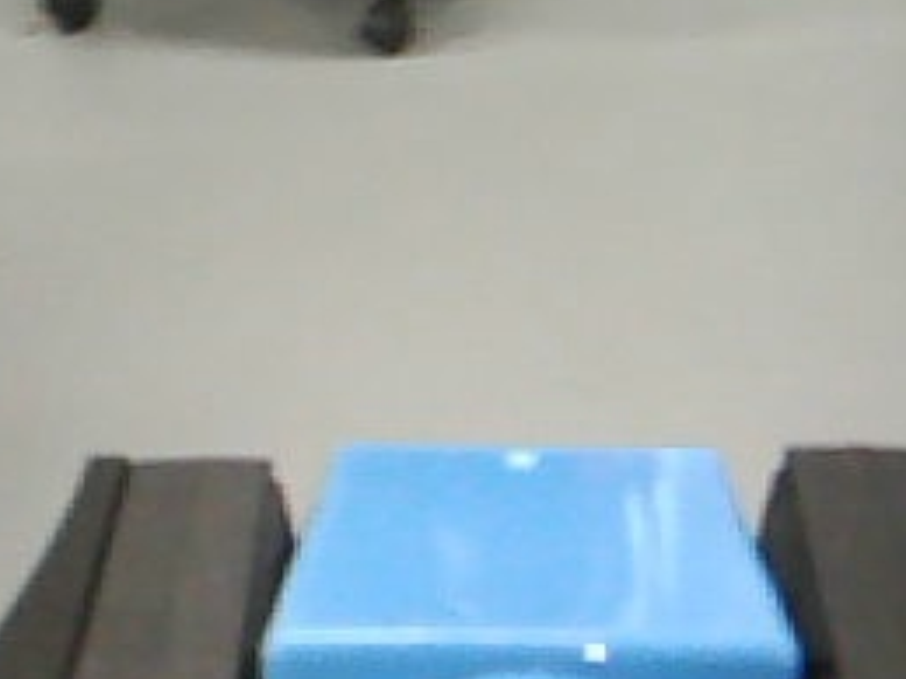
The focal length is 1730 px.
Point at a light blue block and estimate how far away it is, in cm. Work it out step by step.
Position in the image: (522, 607)
Edge pixels: (277, 604), (794, 641)
Span in pixels = √((794 - 277)² + (641 - 604)²) = 518 px
Real span ≈ 3.0 cm
Depth = focal length · real span / span in pixels = 1730 · 3.0 / 518 = 10.0 cm
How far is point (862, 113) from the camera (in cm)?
182.0
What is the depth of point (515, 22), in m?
1.97
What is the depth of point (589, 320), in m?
1.61
